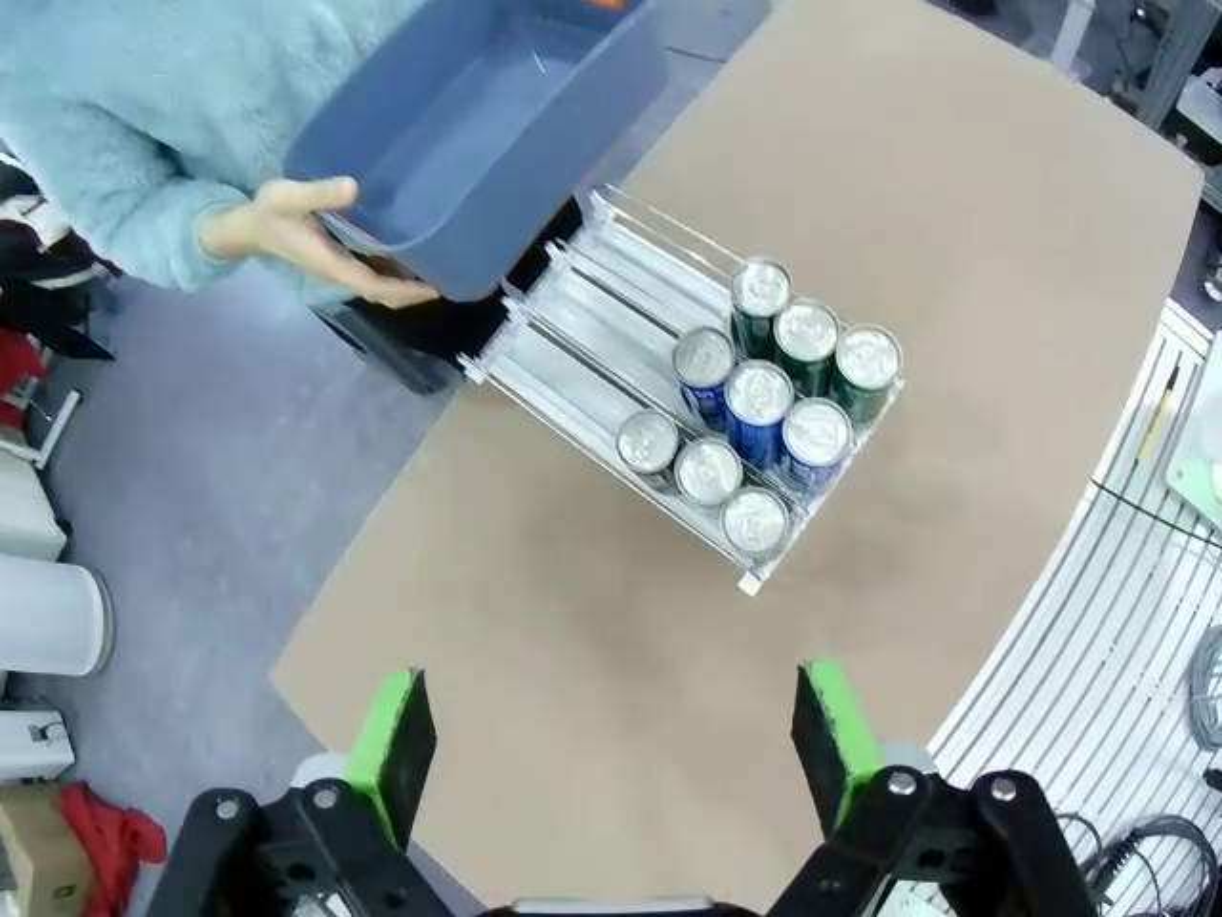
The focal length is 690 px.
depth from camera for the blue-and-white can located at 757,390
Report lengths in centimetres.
Approx. 51.8 centimetres
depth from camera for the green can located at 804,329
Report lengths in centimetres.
Approx. 51.9 centimetres
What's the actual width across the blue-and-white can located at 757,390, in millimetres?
Approx. 45 millimetres
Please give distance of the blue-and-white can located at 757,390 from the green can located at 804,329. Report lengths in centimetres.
Approx. 6.3 centimetres
